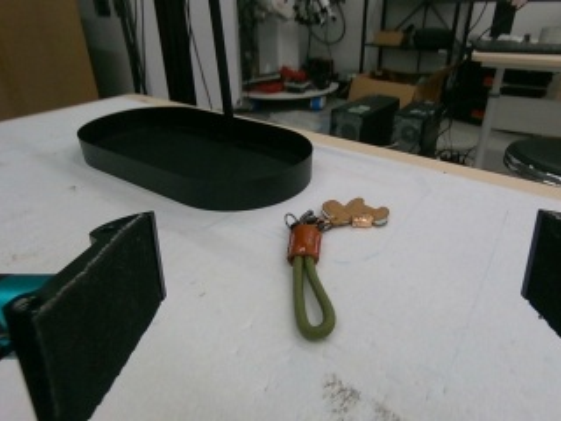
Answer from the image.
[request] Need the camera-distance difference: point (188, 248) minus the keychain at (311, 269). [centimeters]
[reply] about 4 cm
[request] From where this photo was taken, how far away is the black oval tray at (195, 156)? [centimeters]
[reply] about 45 cm
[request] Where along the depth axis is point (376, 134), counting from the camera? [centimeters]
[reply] about 175 cm
